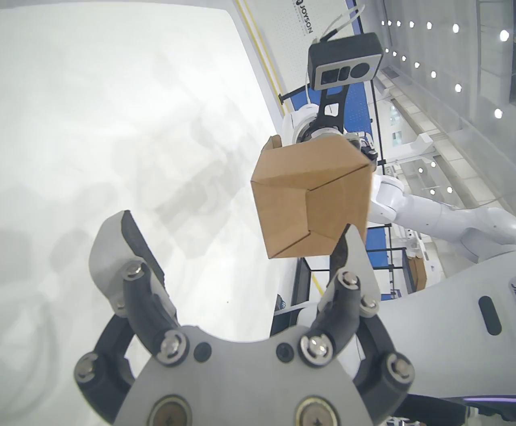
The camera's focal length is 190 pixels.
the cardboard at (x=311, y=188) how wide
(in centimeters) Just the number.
8.1
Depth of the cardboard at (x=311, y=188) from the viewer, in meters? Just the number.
0.140
